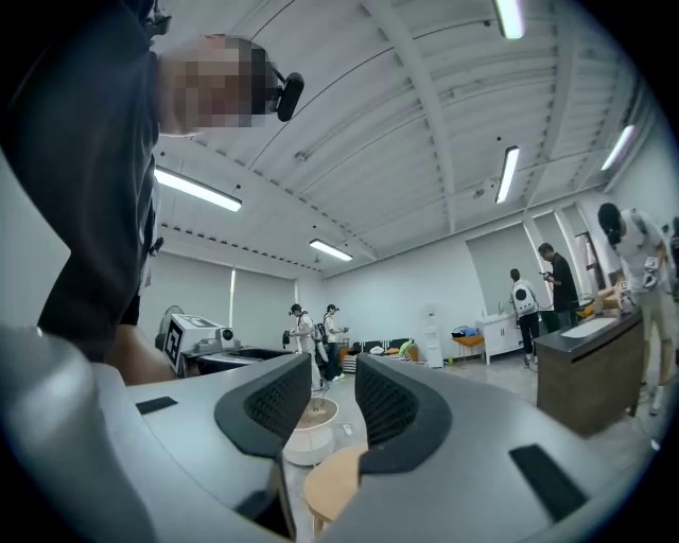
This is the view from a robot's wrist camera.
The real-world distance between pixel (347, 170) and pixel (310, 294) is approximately 139 in.
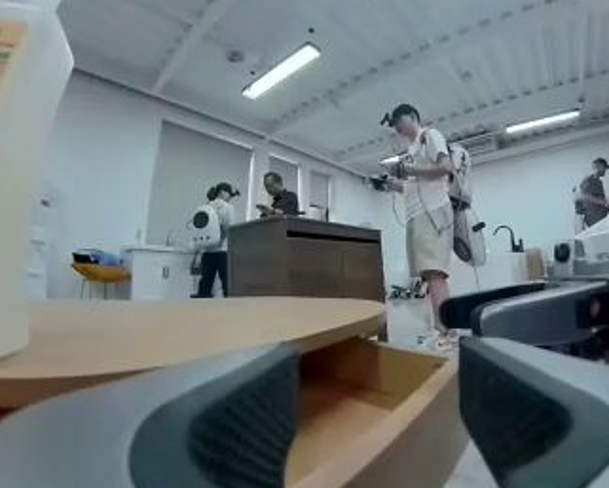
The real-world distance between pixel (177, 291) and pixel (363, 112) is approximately 135 in.
